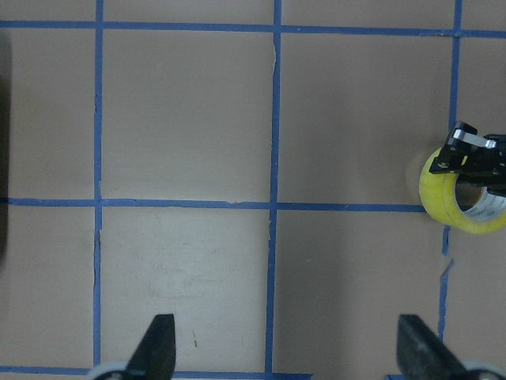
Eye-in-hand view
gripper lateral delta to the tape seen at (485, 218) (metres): right 0.270
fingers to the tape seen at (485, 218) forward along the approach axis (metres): 0.287
